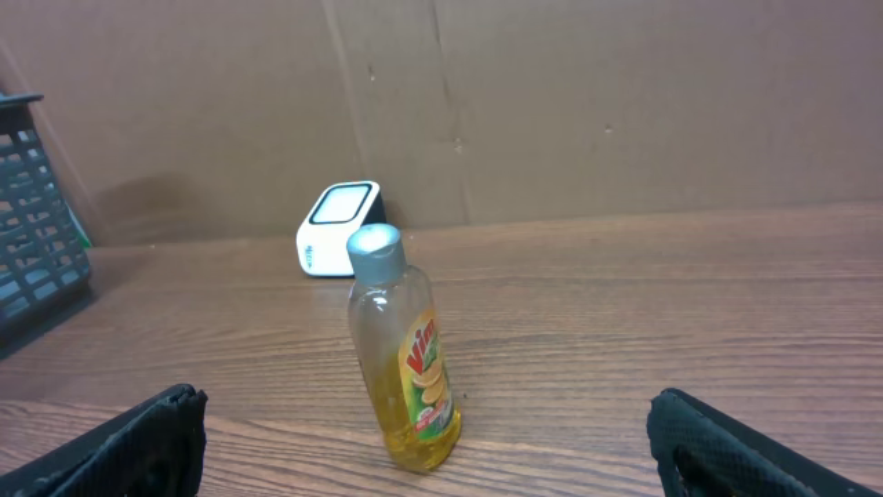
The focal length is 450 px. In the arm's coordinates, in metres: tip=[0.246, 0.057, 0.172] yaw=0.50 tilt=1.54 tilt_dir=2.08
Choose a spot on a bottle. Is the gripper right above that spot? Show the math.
Bottle: pixel (393, 326)
Going straight down, the gripper lands: below the picture
Offset right in the picture ≈ -0.039 m
Offset up in the picture ≈ 0.137 m
Picture right, in the arm's axes = (cos(yaw), sin(yaw)) = (cos(0.50), sin(0.50)) = (0.878, 0.479)
Picture up, in the arm's axes = (-sin(yaw), cos(yaw)) = (-0.479, 0.878)
Move = offset right · picture right + offset up · picture up = -0.039 · (0.878, 0.479) + 0.137 · (-0.479, 0.878) = (-0.100, 0.102) m
New position = tip + move = (0.246, 0.057) + (-0.100, 0.102) = (0.146, 0.159) m
Distance to move = √((-0.100)² + 0.102²) = 0.143 m
Lined up (within 0.02 m)? 0.143 ≥ 0.02, so no
